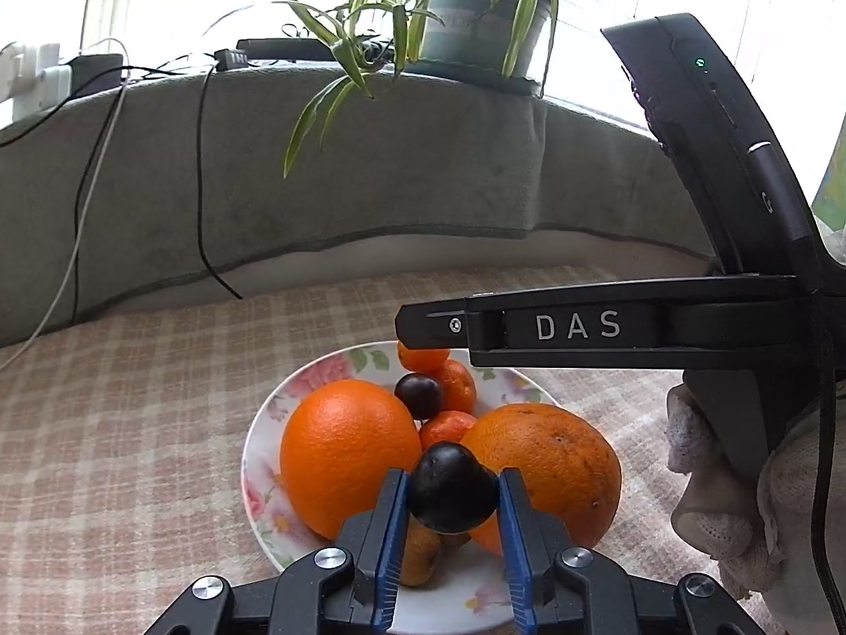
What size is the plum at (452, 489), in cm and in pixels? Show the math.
Real size ≈ 2.4 cm
Opposite edges: (423, 524), (478, 461)
Apparent size = √((478 − 423)² + (524 − 461)²) = 84 px
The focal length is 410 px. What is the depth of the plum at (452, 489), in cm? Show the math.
Depth = focal length × real size / apparent size = 410 × 2.4 / 84 = 11.7 cm
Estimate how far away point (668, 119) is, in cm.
8.1
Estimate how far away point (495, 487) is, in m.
0.12
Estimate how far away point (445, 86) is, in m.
0.29
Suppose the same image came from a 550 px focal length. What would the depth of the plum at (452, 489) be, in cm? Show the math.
Depth = focal length × real size / apparent size = 550 × 2.4 / 84 = 15.7 cm
